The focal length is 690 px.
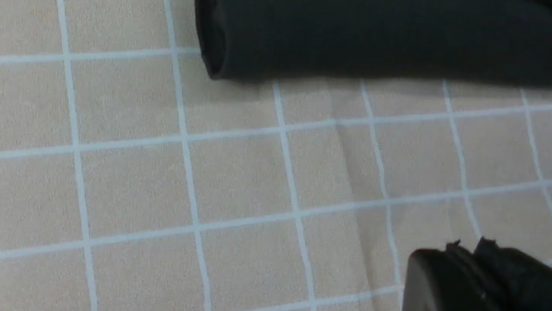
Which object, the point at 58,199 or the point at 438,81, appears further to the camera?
the point at 438,81

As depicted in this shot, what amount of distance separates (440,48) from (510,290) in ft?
0.820

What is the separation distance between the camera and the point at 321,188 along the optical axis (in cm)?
32.0

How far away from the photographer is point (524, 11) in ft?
1.194

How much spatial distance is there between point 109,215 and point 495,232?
0.622ft

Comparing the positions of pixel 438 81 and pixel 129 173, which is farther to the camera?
pixel 438 81

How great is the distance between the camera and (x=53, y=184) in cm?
27.3

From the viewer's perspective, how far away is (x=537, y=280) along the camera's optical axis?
108 millimetres

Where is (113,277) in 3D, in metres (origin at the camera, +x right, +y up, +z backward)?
(-0.066, -0.050, -0.277)

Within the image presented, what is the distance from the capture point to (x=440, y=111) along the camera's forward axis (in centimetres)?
35.2

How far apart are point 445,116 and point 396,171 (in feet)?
0.133

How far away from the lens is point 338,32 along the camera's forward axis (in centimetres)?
30.5

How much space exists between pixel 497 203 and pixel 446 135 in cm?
4.2

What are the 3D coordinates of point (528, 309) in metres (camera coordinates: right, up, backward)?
(0.035, -0.021, -0.102)

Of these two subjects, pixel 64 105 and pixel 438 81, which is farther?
pixel 438 81

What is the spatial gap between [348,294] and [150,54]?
0.139 meters

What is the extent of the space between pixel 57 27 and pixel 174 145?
7.1 cm

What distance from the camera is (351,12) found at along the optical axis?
30.7 centimetres

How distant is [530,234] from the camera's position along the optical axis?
362 mm

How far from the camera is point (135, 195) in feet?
0.938

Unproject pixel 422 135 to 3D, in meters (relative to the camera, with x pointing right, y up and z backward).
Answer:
(0.071, 0.010, -0.346)
